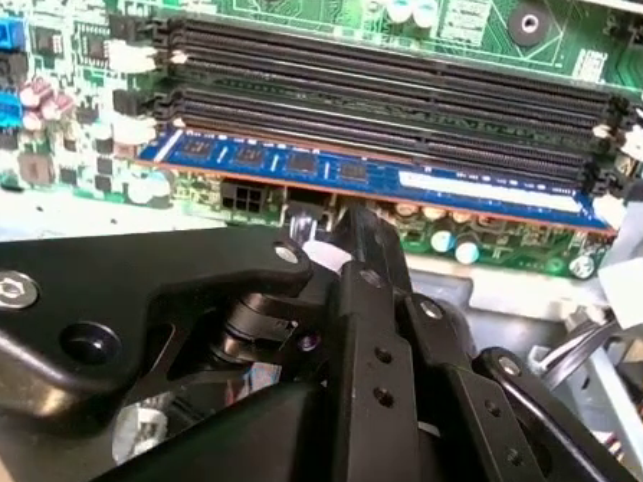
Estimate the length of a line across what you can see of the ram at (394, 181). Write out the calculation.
Actual size ≈ 13.2 cm
Edge pixels: (148, 144), (594, 211)
Size in the image = √((594 − 148)² + (211 − 144)²) = 451 px
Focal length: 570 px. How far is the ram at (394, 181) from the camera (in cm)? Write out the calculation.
Distance from the camera = focal length × actual size ÷ size in the image = 570 × 13.2 ÷ 451 = 16.7 cm
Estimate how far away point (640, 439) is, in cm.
16.1
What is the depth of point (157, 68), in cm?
16.5
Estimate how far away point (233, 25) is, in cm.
16.4
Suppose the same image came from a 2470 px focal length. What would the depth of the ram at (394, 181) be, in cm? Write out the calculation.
Distance from the camera = focal length × actual size ÷ size in the image = 2470 × 13.2 ÷ 451 = 72.3 cm
